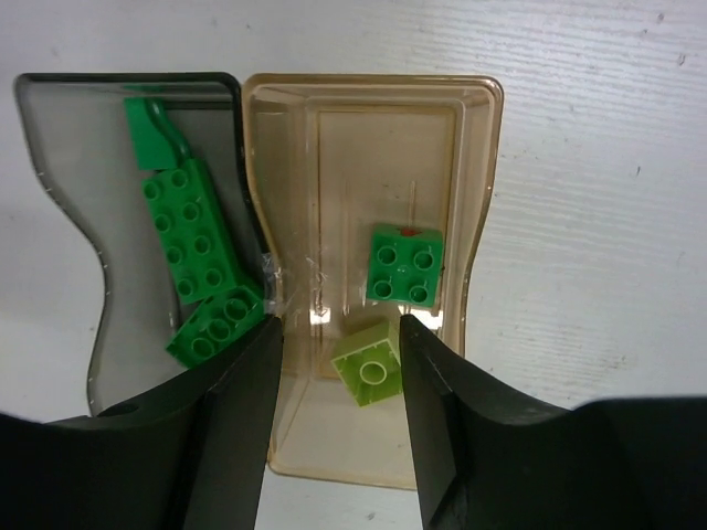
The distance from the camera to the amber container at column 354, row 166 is 0.205 m.
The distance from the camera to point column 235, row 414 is 0.094 m.
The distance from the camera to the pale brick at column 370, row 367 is 0.214 m.
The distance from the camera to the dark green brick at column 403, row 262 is 0.192 m.
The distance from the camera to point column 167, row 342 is 0.253 m.
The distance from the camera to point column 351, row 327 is 0.233 m.
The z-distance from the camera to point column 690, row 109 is 0.179 m.
